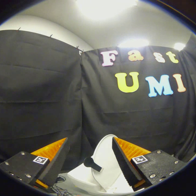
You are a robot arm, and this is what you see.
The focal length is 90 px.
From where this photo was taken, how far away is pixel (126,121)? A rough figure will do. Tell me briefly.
105 cm.
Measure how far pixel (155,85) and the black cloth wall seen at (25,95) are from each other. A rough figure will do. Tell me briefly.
approx 148 cm
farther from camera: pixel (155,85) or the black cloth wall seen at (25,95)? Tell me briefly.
Pixel (155,85) is more distant.
